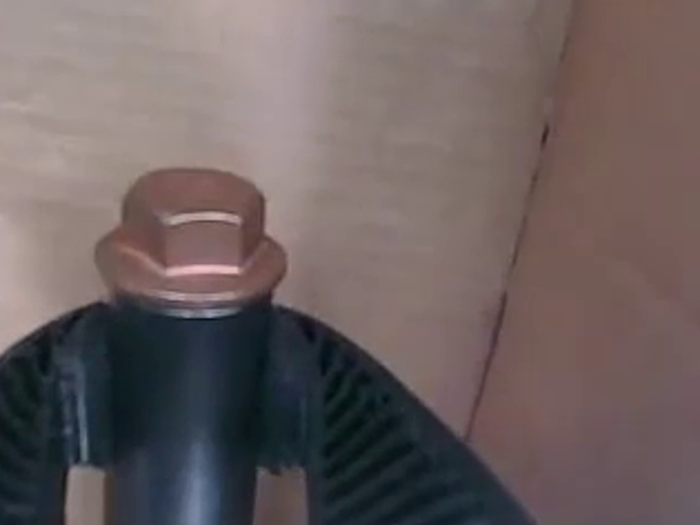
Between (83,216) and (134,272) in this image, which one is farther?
(83,216)

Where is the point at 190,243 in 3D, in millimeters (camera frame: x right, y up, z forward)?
(-17, 2, 109)

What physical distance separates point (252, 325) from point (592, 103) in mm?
54

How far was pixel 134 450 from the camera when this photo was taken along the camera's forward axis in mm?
119

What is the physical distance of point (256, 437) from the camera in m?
0.123

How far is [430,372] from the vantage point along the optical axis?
157 mm

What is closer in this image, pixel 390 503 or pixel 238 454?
pixel 390 503

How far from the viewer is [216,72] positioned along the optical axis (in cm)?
14.3

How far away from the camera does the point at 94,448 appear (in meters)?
0.118

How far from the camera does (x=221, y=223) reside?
4.30 inches

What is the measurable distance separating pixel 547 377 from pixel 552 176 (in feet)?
0.090

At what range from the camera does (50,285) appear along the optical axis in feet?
0.501

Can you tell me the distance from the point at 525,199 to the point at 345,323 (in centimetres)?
3.3

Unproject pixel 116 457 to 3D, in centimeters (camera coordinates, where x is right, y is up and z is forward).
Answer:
(-2.8, -2.3, 12.1)

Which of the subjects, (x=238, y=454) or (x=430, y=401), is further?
(x=430, y=401)

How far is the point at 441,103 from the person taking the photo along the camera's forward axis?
0.475 ft
